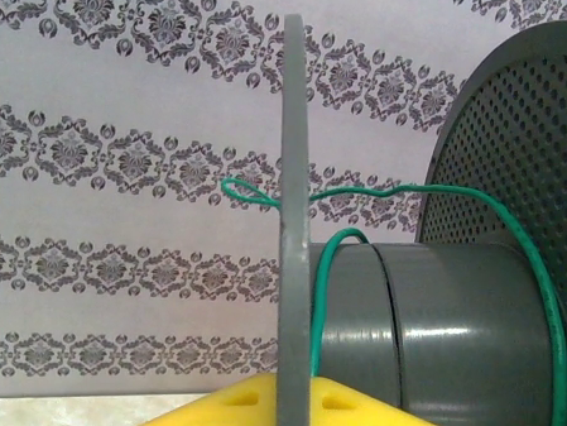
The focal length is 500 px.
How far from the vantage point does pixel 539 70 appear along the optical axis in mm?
126

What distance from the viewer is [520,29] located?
1.758 feet

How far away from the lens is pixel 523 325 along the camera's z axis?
11.7 cm

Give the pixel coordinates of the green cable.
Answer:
(552,317)

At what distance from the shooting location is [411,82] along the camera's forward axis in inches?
20.95

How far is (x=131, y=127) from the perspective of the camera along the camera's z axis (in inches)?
18.34

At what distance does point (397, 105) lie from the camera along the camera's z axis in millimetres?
543

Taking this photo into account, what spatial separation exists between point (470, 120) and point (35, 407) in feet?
2.047

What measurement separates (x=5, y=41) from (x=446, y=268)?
40.2cm

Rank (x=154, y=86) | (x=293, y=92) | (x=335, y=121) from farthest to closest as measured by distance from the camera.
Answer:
(x=335, y=121) > (x=154, y=86) > (x=293, y=92)

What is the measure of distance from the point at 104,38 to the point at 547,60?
0.379 metres

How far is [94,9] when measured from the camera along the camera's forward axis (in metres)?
0.402

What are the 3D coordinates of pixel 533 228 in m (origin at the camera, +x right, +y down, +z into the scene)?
(0.067, 0.004, 0.132)

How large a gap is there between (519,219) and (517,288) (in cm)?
2.3

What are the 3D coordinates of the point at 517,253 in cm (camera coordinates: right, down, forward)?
(6.6, 1.1, 13.8)

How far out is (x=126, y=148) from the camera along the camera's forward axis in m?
0.476

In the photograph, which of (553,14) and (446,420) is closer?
(446,420)

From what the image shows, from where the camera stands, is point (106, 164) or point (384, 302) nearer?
point (384, 302)
